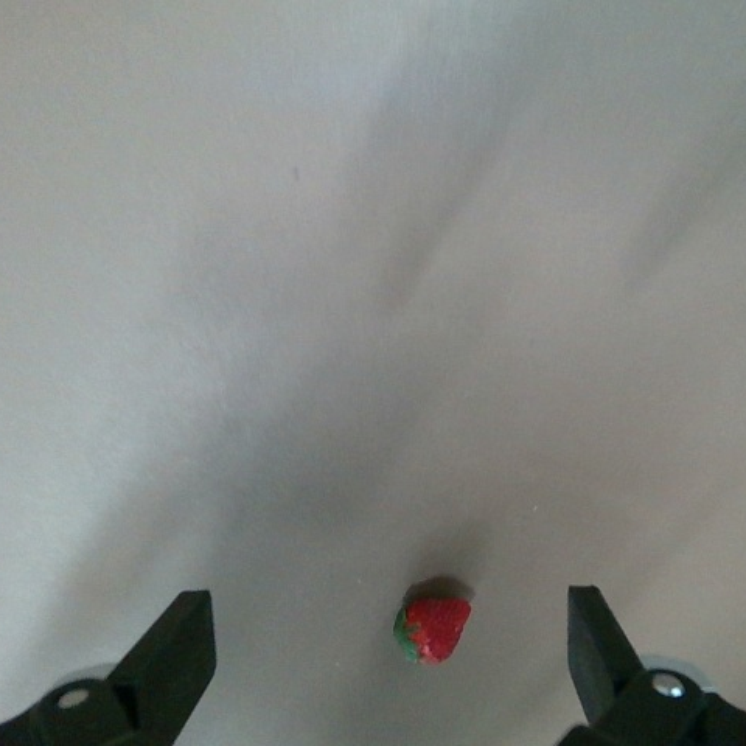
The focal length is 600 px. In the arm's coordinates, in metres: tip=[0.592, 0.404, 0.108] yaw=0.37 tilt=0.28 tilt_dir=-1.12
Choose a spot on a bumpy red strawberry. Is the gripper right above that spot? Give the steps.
Bumpy red strawberry: at (429, 625)
Spot straight below the gripper: (397, 416)
Error right in the image ≈ 0.012 m
Error up in the image ≈ -0.101 m
Image right, in the arm's axes = (cos(yaw), sin(yaw)) = (cos(0.37), sin(0.37)) = (0.932, 0.362)
Image up, in the arm's axes = (-sin(yaw), cos(yaw)) = (-0.362, 0.932)
Move = error right * image right + error up * image up = 0.012 * (0.932, 0.362) + (-0.101) * (-0.362, 0.932) = (0.048, -0.090) m
New position = tip + move = (0.592, 0.404) + (0.048, -0.090) = (0.640, 0.314) m
Distance to move = sqrt(0.048^2 + (-0.090)^2) = 0.102 m
Lined up (within 0.02 m)? 0.102 >= 0.02, so no
